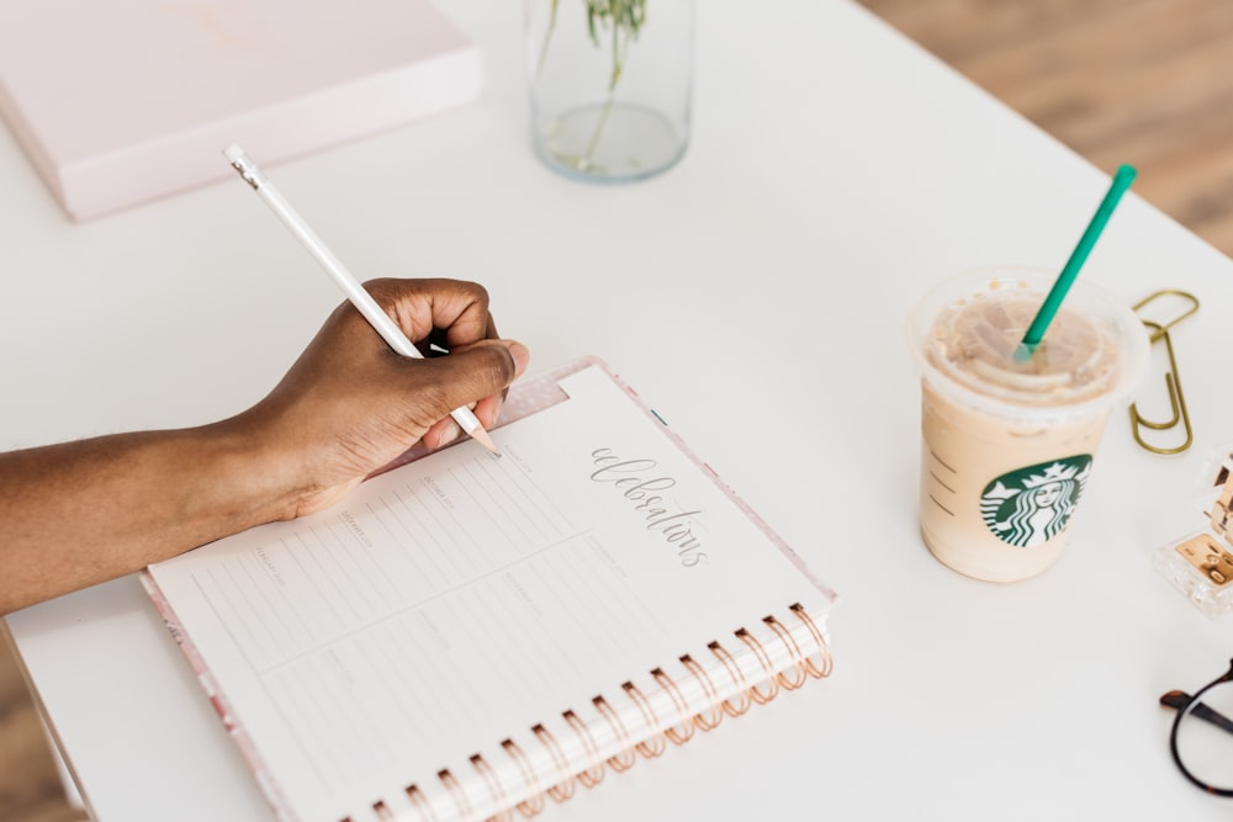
### what length is the white pencil @ <344, 279>
Report lengths in inches.
6.9 inches.

### Please, the length of the iced coffee cup @ <1014, 414> (inches)?
4.9 inches.

### Could you tell me whether the gold paper clip @ <1168, 377> would fit into a gap 0.45 inches wide?
No.

### need width of the white pencil @ <344, 279>
Report lengths in inches.
0.2 inches.

